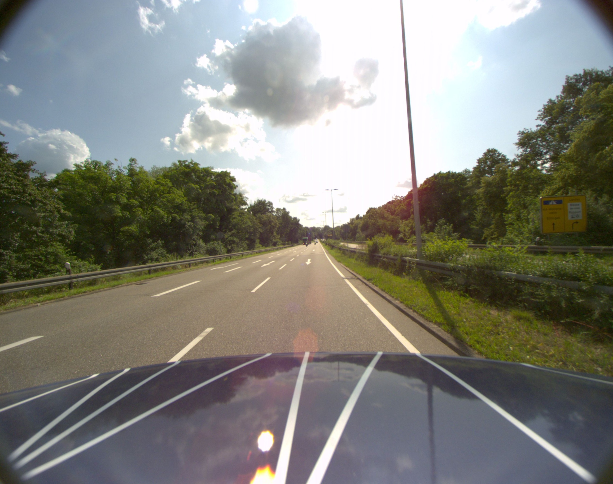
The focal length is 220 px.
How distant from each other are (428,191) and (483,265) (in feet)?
180

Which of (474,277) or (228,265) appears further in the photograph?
(228,265)

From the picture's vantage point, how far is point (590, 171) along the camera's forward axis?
16389 millimetres

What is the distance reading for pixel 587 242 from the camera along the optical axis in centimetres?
1281

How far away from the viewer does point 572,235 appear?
13220 mm

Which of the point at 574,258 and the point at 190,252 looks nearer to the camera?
the point at 574,258

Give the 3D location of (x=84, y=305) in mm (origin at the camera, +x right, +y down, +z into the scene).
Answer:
(-7553, 2050, 7273)

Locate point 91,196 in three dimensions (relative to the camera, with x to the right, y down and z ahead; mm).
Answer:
(-16033, -3541, 15983)

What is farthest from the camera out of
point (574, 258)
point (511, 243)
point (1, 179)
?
point (511, 243)

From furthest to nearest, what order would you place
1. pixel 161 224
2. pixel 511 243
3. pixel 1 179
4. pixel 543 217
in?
pixel 161 224, pixel 511 243, pixel 543 217, pixel 1 179

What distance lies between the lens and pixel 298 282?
9236 millimetres

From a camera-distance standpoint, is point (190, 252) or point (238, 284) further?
point (190, 252)

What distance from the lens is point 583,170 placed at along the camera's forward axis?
16.8 metres

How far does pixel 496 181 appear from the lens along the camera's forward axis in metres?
33.3

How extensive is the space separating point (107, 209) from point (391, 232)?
43650 millimetres

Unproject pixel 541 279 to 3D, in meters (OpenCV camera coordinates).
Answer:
(3.79, 0.57, 3.49)

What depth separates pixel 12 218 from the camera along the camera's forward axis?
9.88 meters

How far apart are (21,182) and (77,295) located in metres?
5.58

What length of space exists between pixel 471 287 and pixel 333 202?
108 ft

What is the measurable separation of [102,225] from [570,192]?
37.8 metres

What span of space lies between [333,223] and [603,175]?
27.1 meters

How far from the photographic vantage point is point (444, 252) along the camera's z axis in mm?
6178

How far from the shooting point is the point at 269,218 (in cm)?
5544
